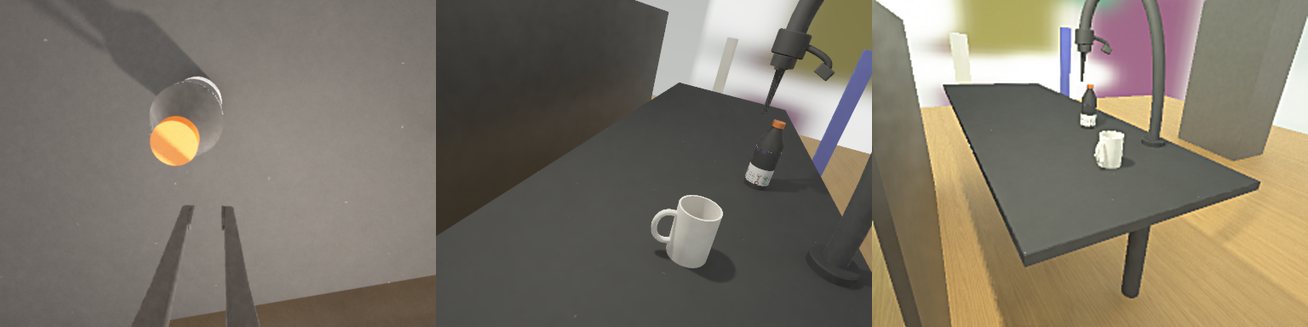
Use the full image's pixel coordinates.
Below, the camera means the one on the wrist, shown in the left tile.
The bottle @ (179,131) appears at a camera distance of thirteen centimetres.
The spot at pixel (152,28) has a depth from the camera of twenty-six centimetres.
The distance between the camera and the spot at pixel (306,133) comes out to thirty-two centimetres.
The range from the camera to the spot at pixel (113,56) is twenty-seven centimetres.
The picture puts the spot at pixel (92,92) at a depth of twenty-nine centimetres.
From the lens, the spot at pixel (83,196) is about thirty-seven centimetres away.
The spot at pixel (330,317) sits fifty-eight centimetres from the camera.
